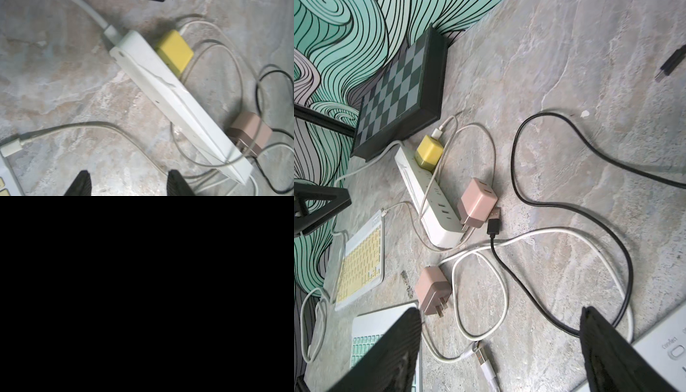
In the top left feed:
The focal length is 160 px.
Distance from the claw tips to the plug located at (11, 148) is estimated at 12.9 centimeters.
